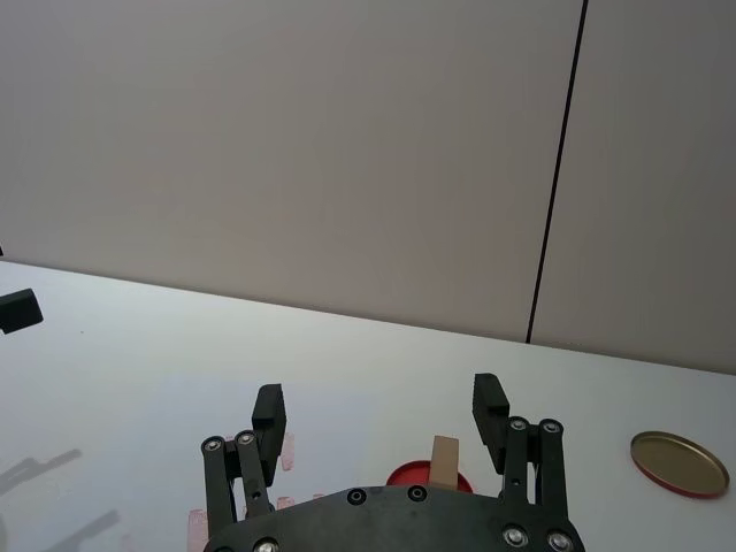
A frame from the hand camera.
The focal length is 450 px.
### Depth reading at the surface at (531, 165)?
46.3 cm

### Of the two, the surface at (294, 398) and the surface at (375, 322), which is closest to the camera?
The surface at (294, 398)

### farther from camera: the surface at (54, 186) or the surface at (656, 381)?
The surface at (54, 186)

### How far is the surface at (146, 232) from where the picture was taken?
63.2 cm

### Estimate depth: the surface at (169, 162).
58.1 cm

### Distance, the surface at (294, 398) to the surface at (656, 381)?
37.1 cm

